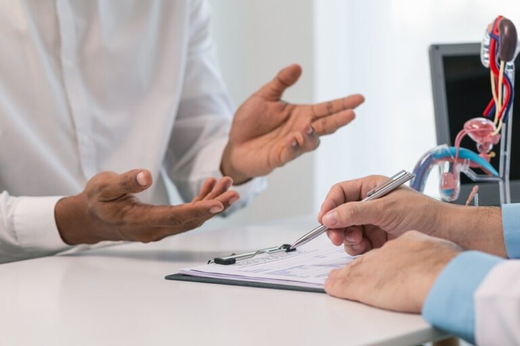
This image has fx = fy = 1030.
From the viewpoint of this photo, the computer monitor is 179 centimetres away.
